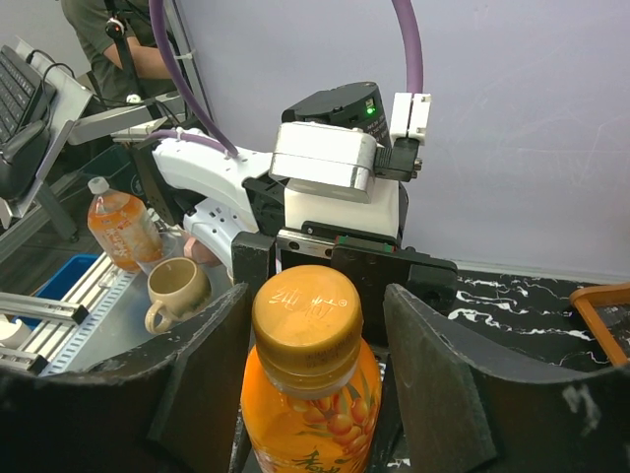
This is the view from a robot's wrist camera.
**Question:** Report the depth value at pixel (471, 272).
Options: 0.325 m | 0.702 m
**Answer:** 0.702 m

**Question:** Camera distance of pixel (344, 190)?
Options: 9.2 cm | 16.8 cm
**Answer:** 16.8 cm

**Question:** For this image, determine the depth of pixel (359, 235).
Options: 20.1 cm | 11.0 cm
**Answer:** 20.1 cm

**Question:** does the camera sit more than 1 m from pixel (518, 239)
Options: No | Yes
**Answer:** No

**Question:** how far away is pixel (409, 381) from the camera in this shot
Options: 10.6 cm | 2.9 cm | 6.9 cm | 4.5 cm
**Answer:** 10.6 cm

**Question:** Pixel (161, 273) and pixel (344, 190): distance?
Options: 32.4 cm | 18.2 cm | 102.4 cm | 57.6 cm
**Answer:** 57.6 cm

